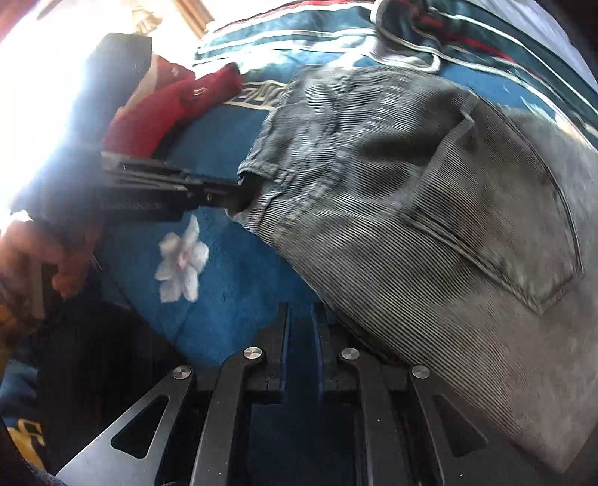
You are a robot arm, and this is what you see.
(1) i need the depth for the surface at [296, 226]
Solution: 128 mm
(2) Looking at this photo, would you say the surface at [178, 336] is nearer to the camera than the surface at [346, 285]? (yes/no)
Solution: No
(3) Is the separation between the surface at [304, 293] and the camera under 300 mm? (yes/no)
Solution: Yes
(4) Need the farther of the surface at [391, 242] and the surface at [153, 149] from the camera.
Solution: The surface at [153, 149]
